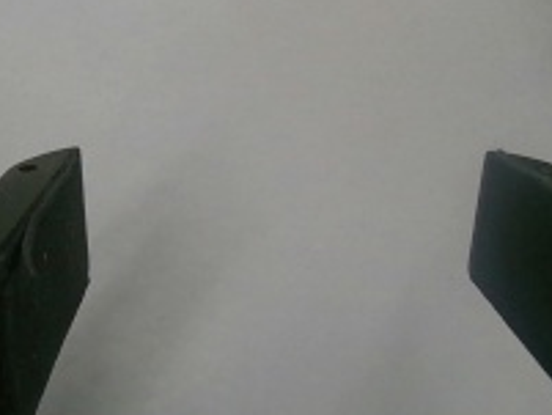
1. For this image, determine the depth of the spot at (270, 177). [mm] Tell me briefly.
The spot at (270, 177) sits 179 mm from the camera.
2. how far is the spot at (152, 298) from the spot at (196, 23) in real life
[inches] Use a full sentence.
The segment joining the spot at (196, 23) and the spot at (152, 298) has a length of 3.7 in.
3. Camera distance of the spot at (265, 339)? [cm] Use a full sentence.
The distance between the lens and the spot at (265, 339) is 15.6 cm.
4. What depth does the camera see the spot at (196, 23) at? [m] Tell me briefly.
The depth of the spot at (196, 23) is 0.193 m.
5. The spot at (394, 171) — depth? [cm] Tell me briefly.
The spot at (394, 171) is at a depth of 20.0 cm.
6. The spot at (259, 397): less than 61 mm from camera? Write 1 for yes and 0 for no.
0
